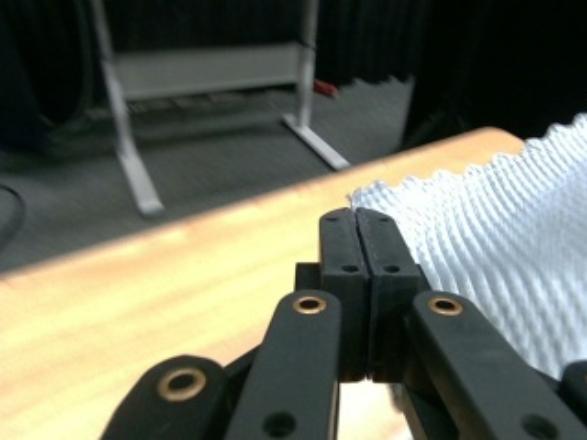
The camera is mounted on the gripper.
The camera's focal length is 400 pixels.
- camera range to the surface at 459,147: 51.3 cm.
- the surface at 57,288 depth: 30.1 cm.
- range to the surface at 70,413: 23.5 cm.
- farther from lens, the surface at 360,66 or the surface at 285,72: The surface at 360,66.
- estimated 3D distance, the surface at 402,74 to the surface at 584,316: 253.9 cm.
